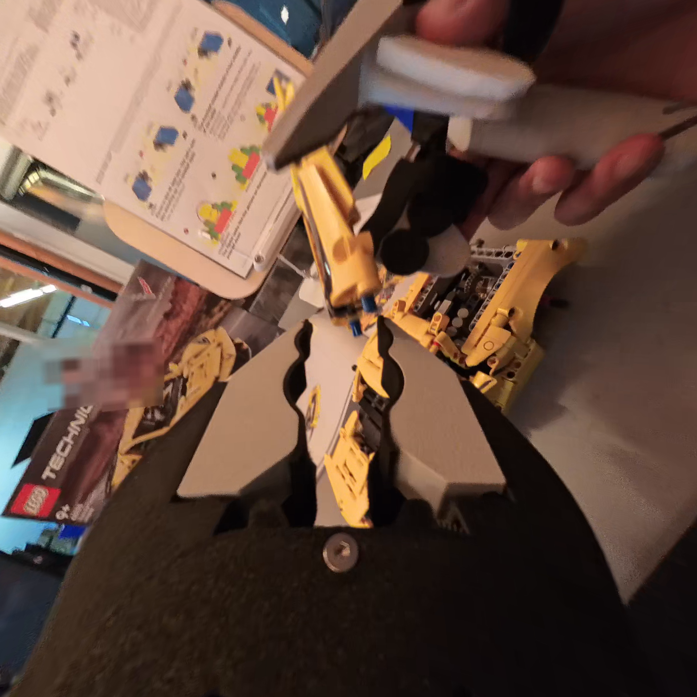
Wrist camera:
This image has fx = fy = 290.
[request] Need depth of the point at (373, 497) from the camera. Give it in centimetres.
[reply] Roughly 21.7 cm
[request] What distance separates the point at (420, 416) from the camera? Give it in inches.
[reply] Roughly 3.2 in
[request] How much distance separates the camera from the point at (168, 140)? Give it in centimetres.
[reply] Roughly 40.0 cm
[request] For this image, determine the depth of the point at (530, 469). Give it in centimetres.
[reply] Roughly 6.7 cm
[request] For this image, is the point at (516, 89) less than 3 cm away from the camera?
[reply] No
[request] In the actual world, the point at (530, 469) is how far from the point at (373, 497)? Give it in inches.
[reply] Roughly 6.8 in
